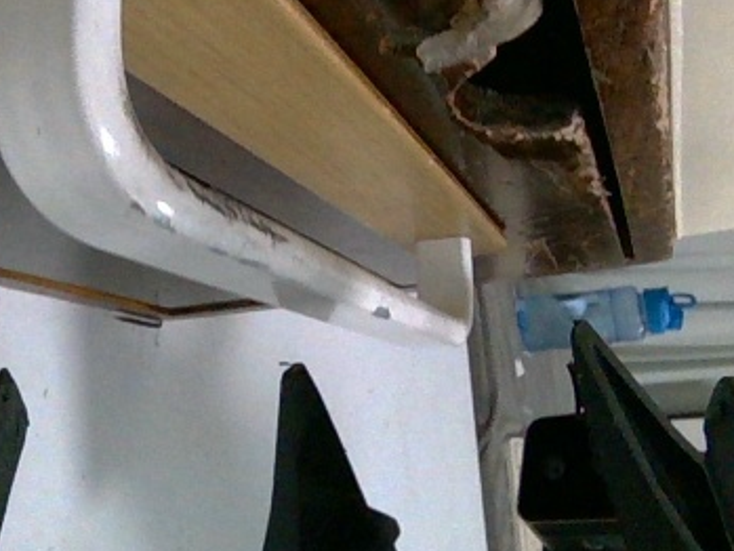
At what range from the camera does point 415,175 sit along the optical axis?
0.160 metres

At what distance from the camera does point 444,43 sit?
10.9cm

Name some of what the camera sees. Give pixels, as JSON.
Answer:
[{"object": "water bottle", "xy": [598, 314]}]

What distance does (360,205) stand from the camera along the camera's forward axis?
0.175 m

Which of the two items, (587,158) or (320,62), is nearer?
(320,62)

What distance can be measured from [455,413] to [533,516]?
19.43 inches

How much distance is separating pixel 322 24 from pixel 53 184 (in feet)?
0.140

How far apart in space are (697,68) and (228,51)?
85 millimetres

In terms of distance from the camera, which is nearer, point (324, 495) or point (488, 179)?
point (488, 179)

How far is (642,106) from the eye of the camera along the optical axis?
148mm

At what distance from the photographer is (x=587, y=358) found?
0.161 m

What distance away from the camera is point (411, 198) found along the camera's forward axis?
0.580 feet

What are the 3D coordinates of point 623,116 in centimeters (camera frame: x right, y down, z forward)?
(4.5, -2.8, 15.3)

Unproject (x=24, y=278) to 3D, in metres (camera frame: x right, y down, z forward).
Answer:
(-0.113, 0.001, 0.267)

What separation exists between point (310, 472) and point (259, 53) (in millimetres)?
184

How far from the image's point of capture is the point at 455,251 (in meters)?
0.213

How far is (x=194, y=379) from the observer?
0.370 metres

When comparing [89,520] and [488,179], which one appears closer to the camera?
[488,179]
